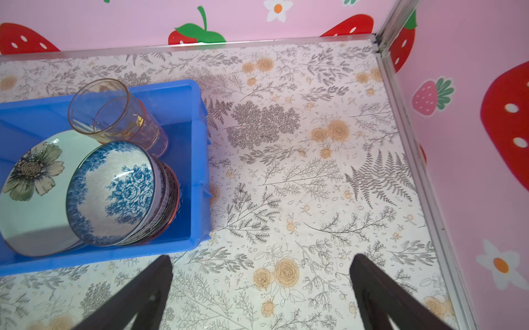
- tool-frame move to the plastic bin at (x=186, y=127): left by 150 millimetres, down by 28 millimetres, forward by 310 millimetres
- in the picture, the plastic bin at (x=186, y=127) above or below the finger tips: above
